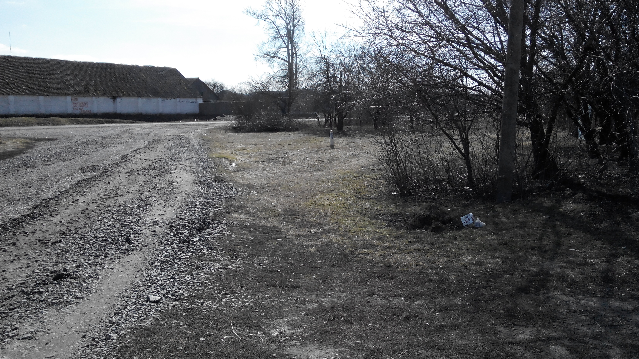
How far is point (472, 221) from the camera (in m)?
6.480
